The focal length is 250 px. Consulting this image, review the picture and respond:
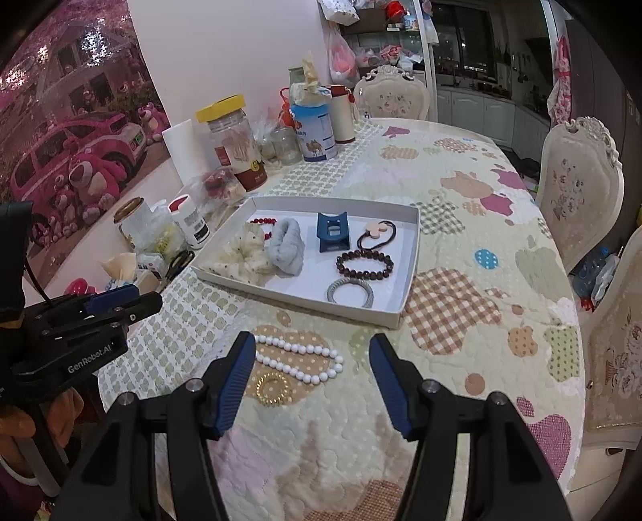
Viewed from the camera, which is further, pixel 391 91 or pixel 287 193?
pixel 391 91

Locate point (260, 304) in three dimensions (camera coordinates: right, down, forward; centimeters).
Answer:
(-6.9, 4.3, 33.8)

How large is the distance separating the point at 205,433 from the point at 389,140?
2.676 ft

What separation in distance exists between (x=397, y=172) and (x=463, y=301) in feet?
1.206

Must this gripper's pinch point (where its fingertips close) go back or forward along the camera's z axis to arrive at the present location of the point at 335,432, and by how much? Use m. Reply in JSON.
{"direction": "forward", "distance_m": 0.077}

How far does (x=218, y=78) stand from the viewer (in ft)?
1.729

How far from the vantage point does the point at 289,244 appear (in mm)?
341

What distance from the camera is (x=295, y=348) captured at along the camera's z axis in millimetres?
275

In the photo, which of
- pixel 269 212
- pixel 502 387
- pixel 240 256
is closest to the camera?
pixel 502 387

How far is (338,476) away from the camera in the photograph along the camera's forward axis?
0.570ft

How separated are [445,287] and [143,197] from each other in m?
0.634

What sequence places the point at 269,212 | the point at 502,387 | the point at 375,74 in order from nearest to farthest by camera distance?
the point at 502,387 → the point at 269,212 → the point at 375,74

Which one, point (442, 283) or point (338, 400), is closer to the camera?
point (338, 400)

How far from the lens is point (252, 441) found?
0.696 feet

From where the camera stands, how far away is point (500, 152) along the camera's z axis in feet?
1.747

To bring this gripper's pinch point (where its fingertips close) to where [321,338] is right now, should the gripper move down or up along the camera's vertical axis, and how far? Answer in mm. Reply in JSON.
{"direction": "down", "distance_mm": 39}

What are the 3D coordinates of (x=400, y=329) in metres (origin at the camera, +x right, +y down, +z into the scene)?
(0.105, 0.064, 0.268)

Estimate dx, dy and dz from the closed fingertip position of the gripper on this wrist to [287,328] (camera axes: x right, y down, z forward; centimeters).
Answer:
(-2.9, 3.1, 17.4)

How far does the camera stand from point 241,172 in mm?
564

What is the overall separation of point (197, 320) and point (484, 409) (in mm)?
365

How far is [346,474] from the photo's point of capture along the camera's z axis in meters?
0.174

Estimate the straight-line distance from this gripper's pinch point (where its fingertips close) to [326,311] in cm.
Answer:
16.6

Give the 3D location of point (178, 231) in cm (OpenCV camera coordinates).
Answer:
(-27.1, -8.8, 45.1)

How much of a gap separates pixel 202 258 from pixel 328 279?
22.8cm

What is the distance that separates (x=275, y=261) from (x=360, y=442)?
0.250 m

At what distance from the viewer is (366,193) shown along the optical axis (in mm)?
471

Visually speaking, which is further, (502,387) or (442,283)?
(442,283)
